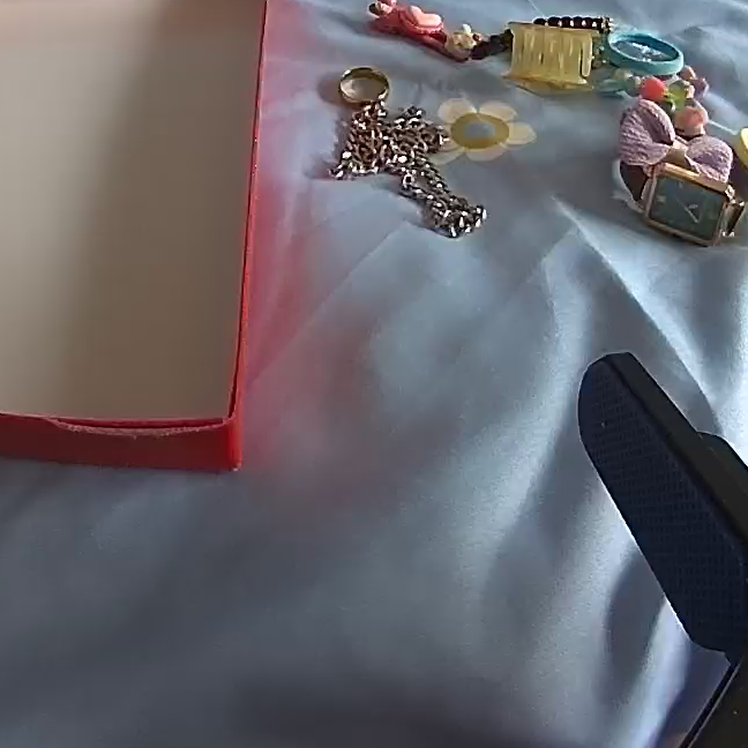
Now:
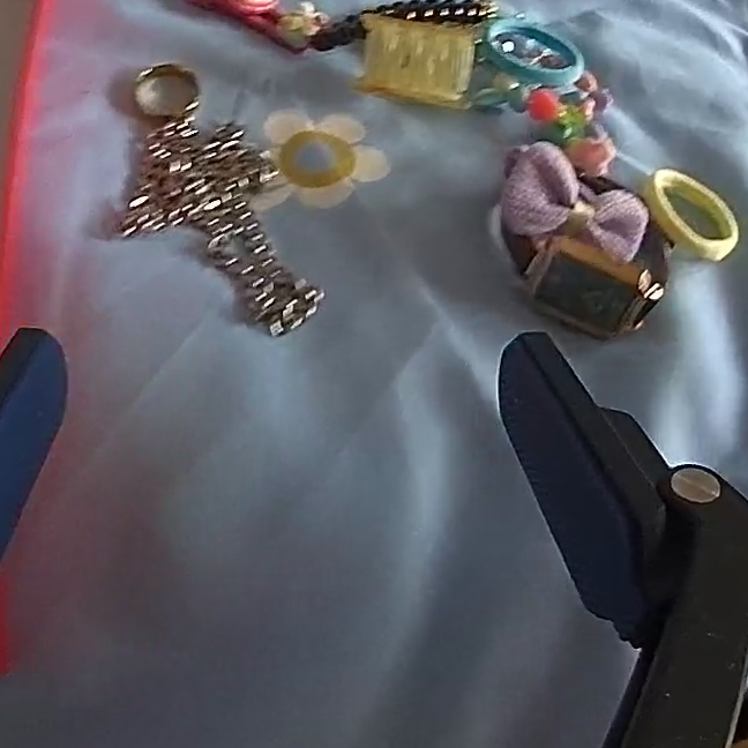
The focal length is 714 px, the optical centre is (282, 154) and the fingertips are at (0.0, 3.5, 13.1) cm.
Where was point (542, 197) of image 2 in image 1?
[647, 138]
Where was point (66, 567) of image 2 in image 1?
[293, 386]
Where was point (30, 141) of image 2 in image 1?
[262, 120]
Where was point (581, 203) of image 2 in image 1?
[678, 142]
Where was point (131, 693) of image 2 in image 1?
[339, 473]
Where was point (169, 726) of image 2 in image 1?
[368, 497]
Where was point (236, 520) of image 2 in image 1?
[425, 347]
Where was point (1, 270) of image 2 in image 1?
[251, 189]
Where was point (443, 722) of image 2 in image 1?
[585, 498]
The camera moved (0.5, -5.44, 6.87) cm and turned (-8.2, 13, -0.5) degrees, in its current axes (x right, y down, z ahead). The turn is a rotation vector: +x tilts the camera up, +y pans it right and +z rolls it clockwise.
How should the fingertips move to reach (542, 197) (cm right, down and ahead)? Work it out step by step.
Same point in image 1: (647, 138)
Lens distortion: noticeable, but triangulation still works here
Without the rotation = (647, 138) rotated by (8.2, -13, 0.5) degrees = (465, 42)
Parallax in y = 42 − 197 = -155 px
Pixels from centre = 42 − 154 = -112 px
Depth = (focal length × move down − pixels from centre × move ahead) ÷ parallax = (714 × (-5.44) − (-112) × 6.87) ÷ (-155) = (-3884.16 − (-769.44)) ÷ (-155) = -3114.72 ÷ (-155) = 20.1 cm
Right of the camera ≈ 7.7 cm
Down from the camera ≈ 1.3 cm
Offset = (right, down, depth) − fingertips = (7.7, 1.3, 20.1) − (0.0, 3.5, 13.1) = (7.7, -2.2, 7.0) cm
Between the fingers? no
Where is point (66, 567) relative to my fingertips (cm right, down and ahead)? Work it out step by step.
Same point in image 1: (293, 386)
Lens distortion: too large to triangulate
Depth by eye ≈ 13.6 cm
Right of the camera ≈ -4.9 cm
Down from the camera ≈ 9.3 cm
Offset = (right, down, depth) − fingertips = (-4.9, 9.3, 13.6) − (0.0, 3.5, 13.1) = (-4.9, 5.8, 0.5) cm
Between the fingers? no
